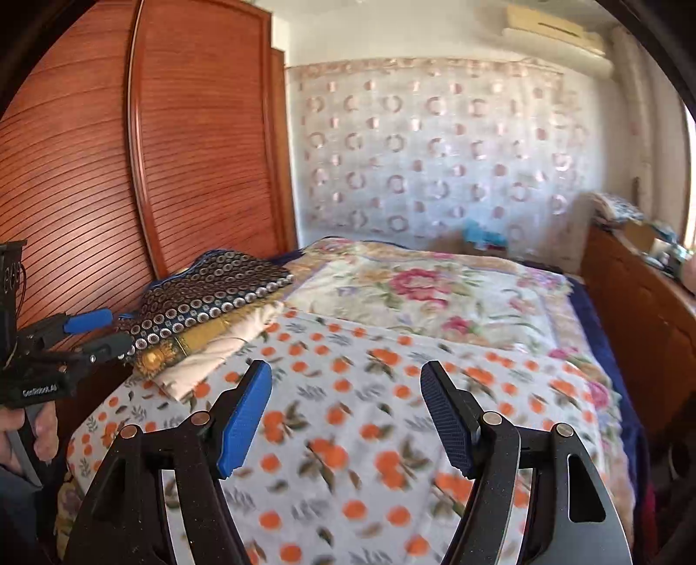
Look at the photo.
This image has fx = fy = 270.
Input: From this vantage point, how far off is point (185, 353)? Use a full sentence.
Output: Along the camera's viewing axis, point (185, 353) is 336 mm out.
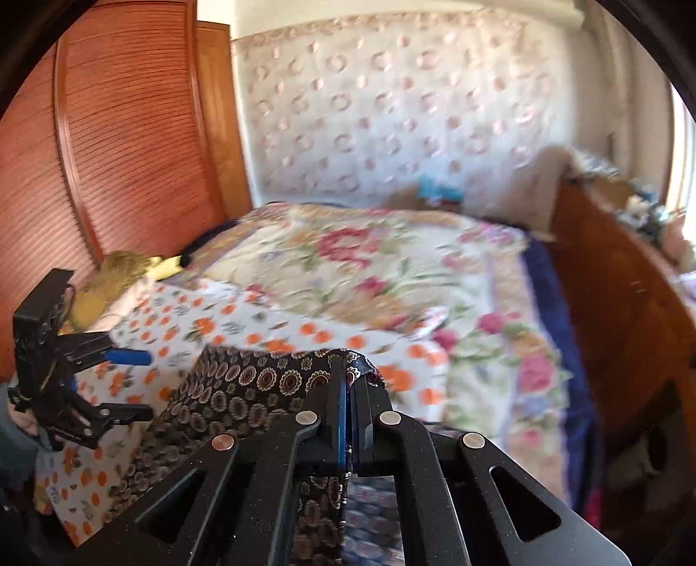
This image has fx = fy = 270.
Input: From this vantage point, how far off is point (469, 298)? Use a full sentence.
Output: Along the camera's viewing axis, point (469, 298) is 726 mm out.
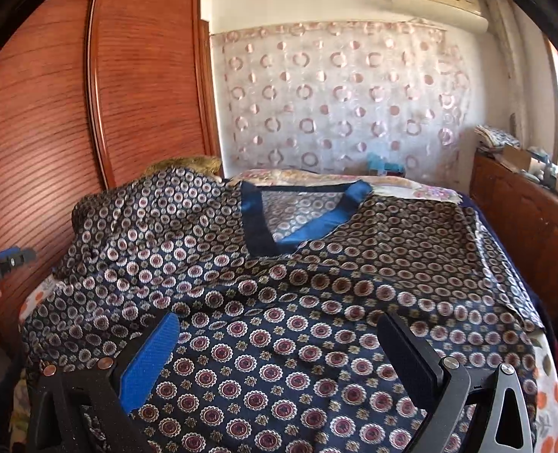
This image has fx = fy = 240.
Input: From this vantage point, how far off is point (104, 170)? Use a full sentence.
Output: Along the camera's viewing axis, point (104, 170) is 700 mm out.
